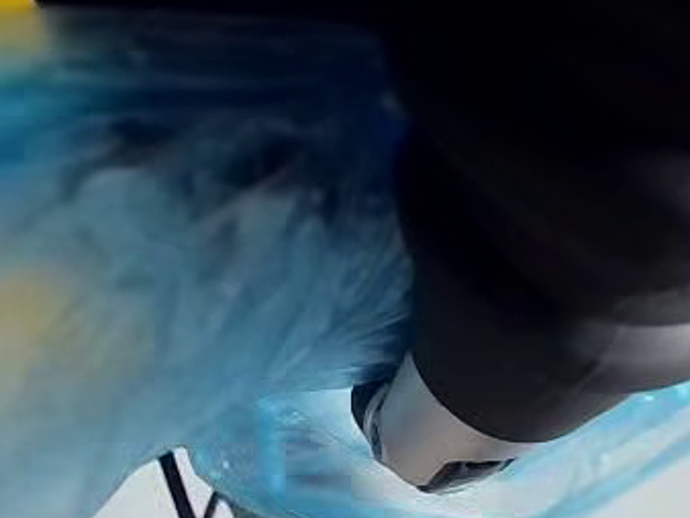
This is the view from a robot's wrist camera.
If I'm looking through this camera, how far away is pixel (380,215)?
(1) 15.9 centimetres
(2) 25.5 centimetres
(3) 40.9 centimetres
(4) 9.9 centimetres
(4) 9.9 centimetres
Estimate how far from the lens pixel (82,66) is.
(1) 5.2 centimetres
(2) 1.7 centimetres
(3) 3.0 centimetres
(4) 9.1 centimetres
(4) 9.1 centimetres
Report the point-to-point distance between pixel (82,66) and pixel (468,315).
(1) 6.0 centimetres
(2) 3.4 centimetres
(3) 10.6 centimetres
(1) 6.0 centimetres
